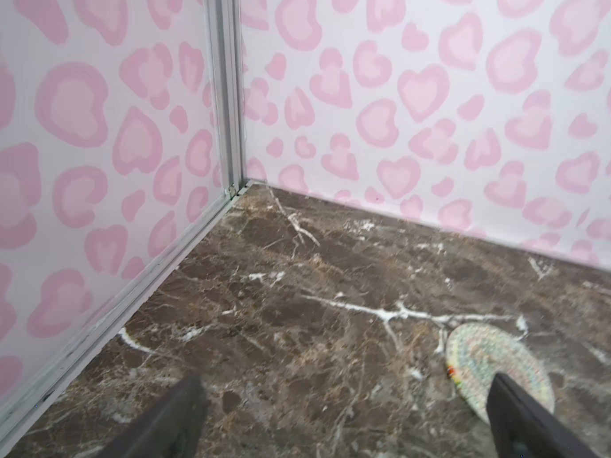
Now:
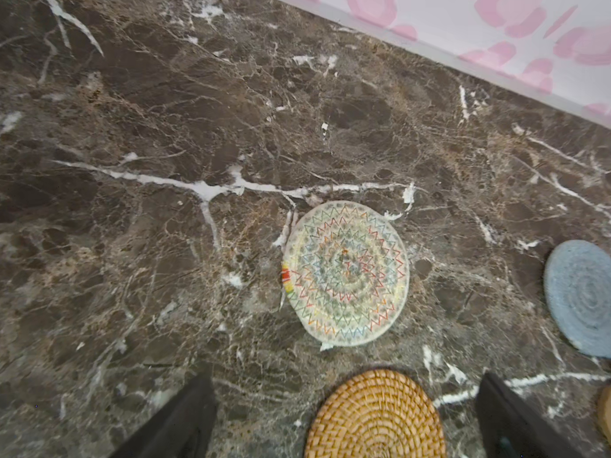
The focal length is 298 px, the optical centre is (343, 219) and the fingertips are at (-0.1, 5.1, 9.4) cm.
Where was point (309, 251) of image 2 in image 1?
[464, 355]
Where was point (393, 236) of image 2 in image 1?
[523, 349]
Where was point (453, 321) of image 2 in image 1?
[606, 428]
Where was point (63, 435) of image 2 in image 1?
out of view
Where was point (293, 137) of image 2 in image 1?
[430, 286]
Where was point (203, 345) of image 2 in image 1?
[405, 419]
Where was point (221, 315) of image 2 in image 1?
[412, 397]
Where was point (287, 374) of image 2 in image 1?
[475, 455]
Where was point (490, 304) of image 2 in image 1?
out of view
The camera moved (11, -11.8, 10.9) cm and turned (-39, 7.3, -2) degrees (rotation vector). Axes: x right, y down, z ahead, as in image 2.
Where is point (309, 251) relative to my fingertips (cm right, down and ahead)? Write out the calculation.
Same point in image 1: (464, 355)
Lens distortion: small, but non-square pixels can throw off triangulation
Depth ≈ 23.3 cm
Right of the camera ≈ -2.6 cm
Down from the camera ≈ 2.3 cm
From the fingertips = (right, down, depth) - fingertips = (-2.6, 2.3, 23.3) - (-0.1, 5.1, 9.4) = (-2.5, -2.8, 13.9) cm
Between the fingers? no
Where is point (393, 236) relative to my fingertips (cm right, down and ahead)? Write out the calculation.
Same point in image 1: (523, 349)
Lens distortion: small, but non-square pixels can throw off triangulation
Depth ≈ 25.3 cm
Right of the camera ≈ 4.3 cm
Down from the camera ≈ 1.3 cm
From the fingertips = (right, down, depth) - fingertips = (4.3, 1.3, 25.3) - (-0.1, 5.1, 9.4) = (4.4, -3.8, 15.9) cm
Between the fingers? no
